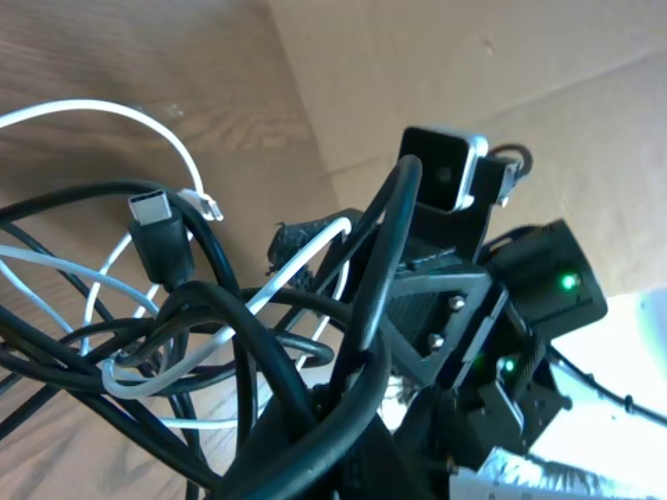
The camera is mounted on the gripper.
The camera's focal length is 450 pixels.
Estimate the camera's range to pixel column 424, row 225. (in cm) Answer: 24.4
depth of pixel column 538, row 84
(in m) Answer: 0.833
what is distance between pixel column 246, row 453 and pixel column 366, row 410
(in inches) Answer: 0.8
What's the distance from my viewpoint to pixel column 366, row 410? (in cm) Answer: 7.3
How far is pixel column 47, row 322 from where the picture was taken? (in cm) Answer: 28.8
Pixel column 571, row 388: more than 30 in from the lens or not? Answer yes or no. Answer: no
